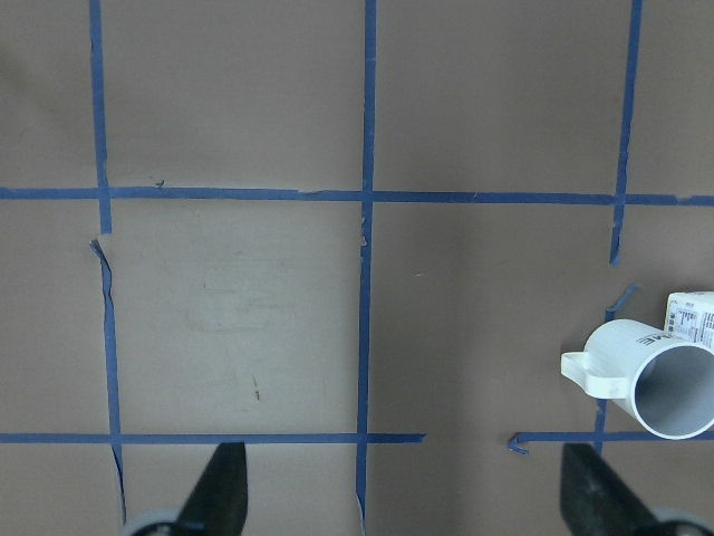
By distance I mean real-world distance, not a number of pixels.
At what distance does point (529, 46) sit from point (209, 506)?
47.7cm

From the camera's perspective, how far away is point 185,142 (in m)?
0.47

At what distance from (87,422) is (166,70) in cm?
34.2

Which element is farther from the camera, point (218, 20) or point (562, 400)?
point (562, 400)

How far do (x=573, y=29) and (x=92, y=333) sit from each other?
0.53 m

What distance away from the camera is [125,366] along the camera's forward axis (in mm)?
498

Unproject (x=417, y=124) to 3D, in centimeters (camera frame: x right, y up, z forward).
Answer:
(5.3, 13.4, 47.6)

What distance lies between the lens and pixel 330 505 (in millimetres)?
526

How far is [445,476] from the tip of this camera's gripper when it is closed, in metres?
0.40

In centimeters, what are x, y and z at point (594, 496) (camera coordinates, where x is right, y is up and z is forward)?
(5.6, -5.4, 12.4)

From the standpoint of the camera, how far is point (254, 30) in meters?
0.46

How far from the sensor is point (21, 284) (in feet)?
1.58

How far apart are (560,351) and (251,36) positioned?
1.364 feet

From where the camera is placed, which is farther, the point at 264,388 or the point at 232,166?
the point at 264,388

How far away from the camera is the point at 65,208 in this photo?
0.47 m

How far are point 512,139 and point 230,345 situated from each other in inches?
13.03

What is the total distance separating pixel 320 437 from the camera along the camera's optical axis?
1.691 feet

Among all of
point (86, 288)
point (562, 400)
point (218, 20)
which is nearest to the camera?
point (218, 20)

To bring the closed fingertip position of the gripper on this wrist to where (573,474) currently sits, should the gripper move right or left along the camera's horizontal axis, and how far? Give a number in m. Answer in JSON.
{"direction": "right", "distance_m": 0.044}

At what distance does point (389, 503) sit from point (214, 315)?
0.853ft

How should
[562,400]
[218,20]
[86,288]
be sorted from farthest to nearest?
[562,400]
[86,288]
[218,20]

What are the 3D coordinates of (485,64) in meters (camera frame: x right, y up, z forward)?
(0.115, 0.187, 0.471)

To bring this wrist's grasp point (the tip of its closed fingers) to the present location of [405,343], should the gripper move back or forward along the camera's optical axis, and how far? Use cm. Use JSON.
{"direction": "forward", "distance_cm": 34.5}

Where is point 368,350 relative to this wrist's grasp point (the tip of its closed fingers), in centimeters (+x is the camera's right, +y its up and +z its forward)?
(-0.4, -2.1, 34.5)

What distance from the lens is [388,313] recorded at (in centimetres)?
50.1

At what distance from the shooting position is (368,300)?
49.8 centimetres
